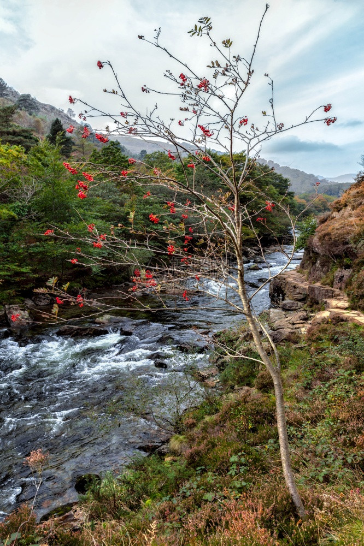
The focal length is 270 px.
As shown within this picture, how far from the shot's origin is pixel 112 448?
6.40 meters

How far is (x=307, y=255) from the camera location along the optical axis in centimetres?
1555

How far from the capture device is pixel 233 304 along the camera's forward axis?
9.33 feet

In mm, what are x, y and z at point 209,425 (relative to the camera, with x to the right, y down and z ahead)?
(589, 3260, 5711)

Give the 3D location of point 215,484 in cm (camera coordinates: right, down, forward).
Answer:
(50, 318, 401)

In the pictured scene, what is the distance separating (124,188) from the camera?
29.4m

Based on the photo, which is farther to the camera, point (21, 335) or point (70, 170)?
point (21, 335)

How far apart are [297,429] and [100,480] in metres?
3.98

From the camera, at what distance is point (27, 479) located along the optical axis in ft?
18.9

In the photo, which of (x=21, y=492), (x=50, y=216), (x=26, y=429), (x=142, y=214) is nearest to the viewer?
(x=21, y=492)

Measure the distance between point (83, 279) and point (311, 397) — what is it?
1797 centimetres

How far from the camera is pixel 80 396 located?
27.9 ft

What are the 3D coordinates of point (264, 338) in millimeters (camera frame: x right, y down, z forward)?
(2858, 2273, 9234)

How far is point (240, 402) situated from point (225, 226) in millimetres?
4785

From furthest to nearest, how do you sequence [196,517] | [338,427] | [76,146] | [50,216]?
1. [76,146]
2. [50,216]
3. [338,427]
4. [196,517]

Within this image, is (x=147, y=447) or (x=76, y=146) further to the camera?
(x=76, y=146)

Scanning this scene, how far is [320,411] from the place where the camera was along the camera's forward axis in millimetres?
4777

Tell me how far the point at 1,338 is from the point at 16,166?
10.6m

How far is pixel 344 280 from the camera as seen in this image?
33.2 ft

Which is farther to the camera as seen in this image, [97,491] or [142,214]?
[142,214]

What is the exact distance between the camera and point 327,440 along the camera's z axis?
406 cm

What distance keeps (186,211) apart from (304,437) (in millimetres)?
4127

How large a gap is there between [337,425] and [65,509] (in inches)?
198
